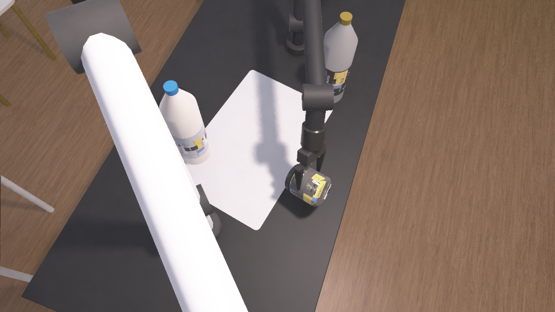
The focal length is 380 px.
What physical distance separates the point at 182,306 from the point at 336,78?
2.775 ft

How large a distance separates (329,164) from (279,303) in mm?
397

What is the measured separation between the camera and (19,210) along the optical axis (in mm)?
1934

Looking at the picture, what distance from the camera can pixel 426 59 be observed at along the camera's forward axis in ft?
7.873

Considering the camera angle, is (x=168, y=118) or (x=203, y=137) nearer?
(x=168, y=118)

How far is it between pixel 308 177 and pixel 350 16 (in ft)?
1.321

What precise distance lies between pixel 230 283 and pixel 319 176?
1.970 ft

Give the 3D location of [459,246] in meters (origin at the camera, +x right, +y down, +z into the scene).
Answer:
(0.892, 0.442, 1.886)

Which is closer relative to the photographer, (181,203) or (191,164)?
(181,203)

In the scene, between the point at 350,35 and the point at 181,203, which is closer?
the point at 181,203

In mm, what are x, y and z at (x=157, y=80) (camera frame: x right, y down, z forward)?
(-380, -239, 1218)

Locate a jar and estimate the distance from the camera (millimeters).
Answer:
[310, 186], 926 millimeters

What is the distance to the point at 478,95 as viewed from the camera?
2.283 m

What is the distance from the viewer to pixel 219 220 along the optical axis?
0.988m

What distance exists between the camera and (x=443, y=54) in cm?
241.9

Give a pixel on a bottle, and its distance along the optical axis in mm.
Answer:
[185, 124], 897 mm

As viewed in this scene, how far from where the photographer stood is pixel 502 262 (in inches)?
72.94

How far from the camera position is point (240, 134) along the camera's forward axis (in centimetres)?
113.6

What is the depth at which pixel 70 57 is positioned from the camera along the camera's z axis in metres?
0.413
